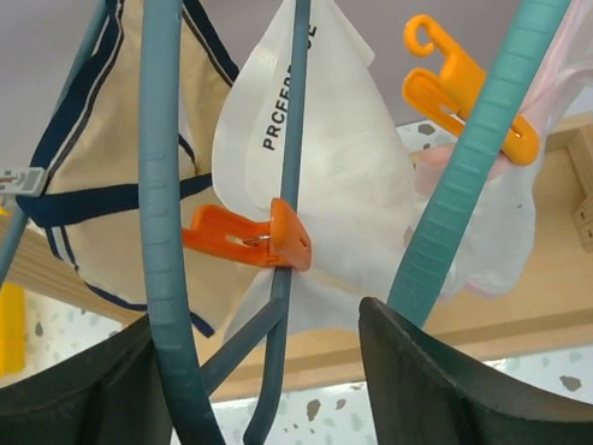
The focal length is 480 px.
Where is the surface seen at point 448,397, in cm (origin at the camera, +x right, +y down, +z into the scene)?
(2.3, 2.6, 7.1)

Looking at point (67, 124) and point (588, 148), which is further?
point (588, 148)

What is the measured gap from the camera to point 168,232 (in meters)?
0.10

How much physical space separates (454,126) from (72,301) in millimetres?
393

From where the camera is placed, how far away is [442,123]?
7.33 inches

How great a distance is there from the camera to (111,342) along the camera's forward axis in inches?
3.95

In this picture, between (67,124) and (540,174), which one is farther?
(540,174)

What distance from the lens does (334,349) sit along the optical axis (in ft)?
1.79

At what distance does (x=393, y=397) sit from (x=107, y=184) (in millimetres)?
177

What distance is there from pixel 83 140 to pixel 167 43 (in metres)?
0.14

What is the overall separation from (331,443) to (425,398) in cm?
48.6

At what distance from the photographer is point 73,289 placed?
439 mm

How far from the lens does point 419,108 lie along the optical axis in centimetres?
18.4

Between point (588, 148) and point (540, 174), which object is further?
point (540, 174)

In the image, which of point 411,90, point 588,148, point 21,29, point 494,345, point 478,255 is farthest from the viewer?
point 588,148

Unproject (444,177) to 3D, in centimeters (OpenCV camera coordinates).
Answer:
(4.0, -1.2, 13.2)

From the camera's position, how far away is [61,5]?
39.7 centimetres

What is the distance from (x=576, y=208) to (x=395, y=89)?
0.25 m

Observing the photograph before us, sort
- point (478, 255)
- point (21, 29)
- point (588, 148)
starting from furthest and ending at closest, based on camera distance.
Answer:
1. point (588, 148)
2. point (21, 29)
3. point (478, 255)

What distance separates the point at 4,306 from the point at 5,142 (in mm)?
219

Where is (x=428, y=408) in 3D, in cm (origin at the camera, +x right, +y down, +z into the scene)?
(2.2, 3.1, 7.8)

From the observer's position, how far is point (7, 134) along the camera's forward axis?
21.31 inches

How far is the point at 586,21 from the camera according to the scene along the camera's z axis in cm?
20.6
